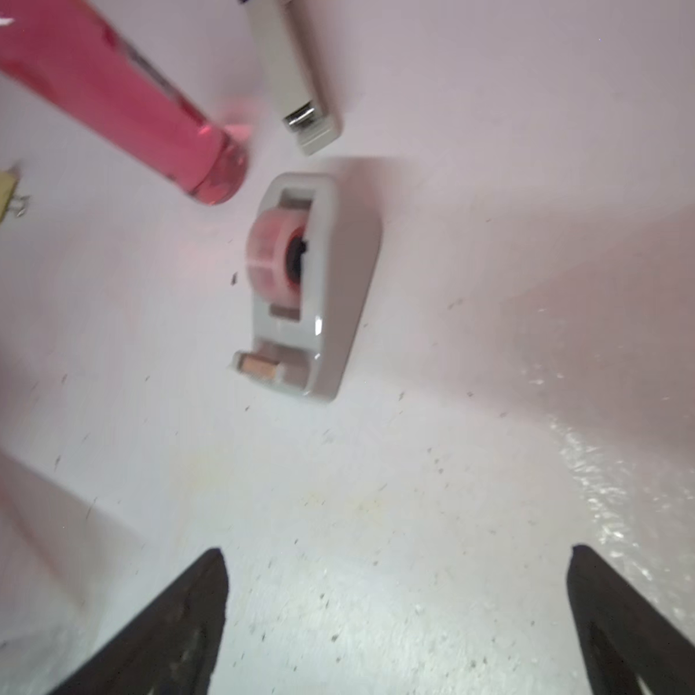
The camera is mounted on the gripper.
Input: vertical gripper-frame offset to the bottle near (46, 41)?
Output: Up 0.125 meters.
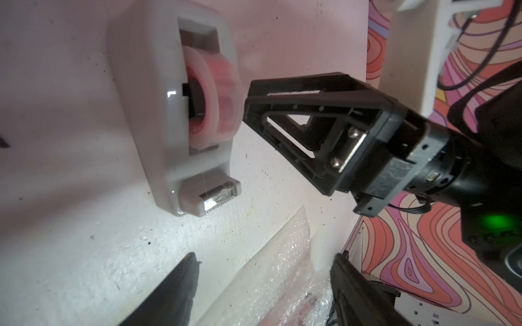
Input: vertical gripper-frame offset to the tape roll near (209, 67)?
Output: Up 0.086 meters.
